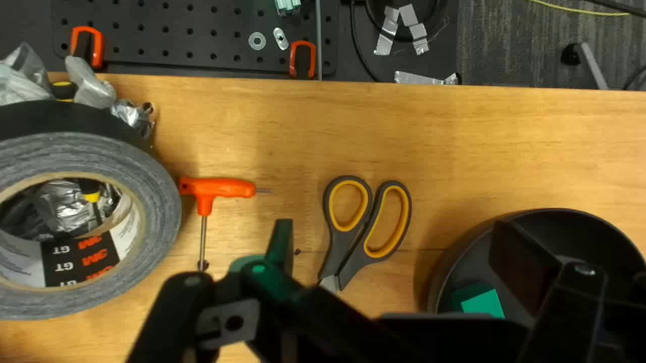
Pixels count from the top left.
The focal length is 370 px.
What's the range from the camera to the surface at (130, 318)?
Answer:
30.0 cm
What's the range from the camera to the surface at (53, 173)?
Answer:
19.7 cm
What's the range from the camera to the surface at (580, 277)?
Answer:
11.1 cm
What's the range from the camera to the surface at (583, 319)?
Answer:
8.7 cm
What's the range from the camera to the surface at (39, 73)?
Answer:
24.1 cm
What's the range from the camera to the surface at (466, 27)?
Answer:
132.3 cm
